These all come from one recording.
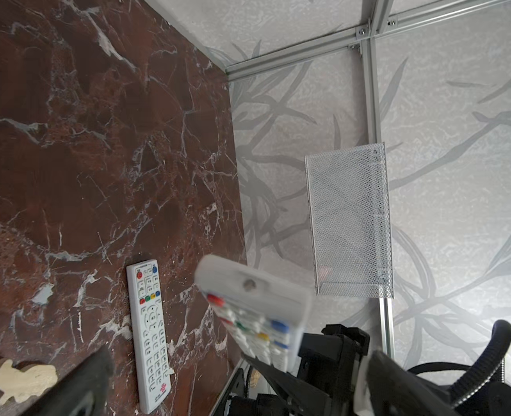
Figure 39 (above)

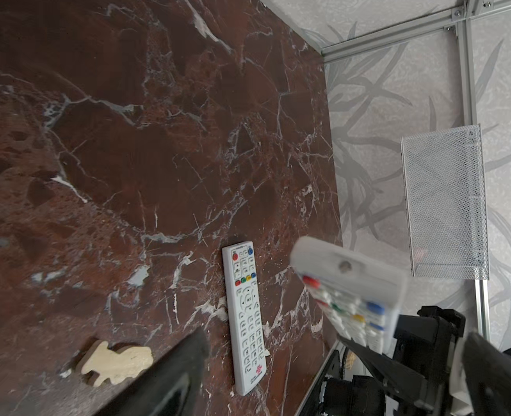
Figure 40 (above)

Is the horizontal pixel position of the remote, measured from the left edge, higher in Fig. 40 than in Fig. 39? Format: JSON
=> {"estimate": "yes"}
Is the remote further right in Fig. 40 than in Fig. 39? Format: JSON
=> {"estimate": "yes"}
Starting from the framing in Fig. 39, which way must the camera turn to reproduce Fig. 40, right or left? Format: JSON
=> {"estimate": "left"}
